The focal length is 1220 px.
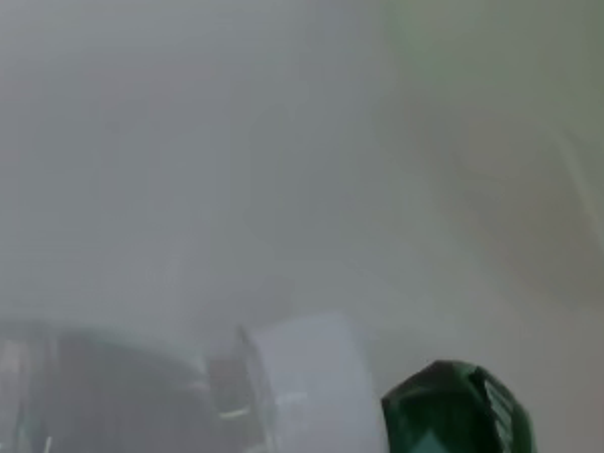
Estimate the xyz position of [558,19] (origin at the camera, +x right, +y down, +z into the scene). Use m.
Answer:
(0.060, -0.049, 0.293)

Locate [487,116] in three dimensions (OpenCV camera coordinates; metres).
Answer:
(0.042, -0.025, 0.282)

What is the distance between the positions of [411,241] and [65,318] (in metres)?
0.07

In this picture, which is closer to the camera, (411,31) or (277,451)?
(277,451)

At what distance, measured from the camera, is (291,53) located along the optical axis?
0.29 metres

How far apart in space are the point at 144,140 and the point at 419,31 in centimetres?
7.2

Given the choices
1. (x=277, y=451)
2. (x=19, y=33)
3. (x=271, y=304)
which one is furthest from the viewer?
(x=19, y=33)

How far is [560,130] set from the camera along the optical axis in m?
0.28

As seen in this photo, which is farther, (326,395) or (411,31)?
(411,31)

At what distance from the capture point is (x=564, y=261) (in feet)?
0.86

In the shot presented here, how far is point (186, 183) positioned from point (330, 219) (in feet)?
0.11

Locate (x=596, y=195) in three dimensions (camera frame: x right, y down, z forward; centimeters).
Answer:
(6.4, -0.7, 27.0)

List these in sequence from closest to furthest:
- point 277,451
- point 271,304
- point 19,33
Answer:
point 277,451
point 271,304
point 19,33

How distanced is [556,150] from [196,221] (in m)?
0.08

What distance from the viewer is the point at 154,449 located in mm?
191

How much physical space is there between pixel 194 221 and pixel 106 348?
0.07 metres

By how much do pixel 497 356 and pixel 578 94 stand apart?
0.232 ft

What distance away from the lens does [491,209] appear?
0.27 metres

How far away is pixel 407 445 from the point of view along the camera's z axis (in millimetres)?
199

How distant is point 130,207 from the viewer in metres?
0.27

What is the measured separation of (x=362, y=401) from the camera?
0.20 meters

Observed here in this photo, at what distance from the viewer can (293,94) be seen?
28.6 cm
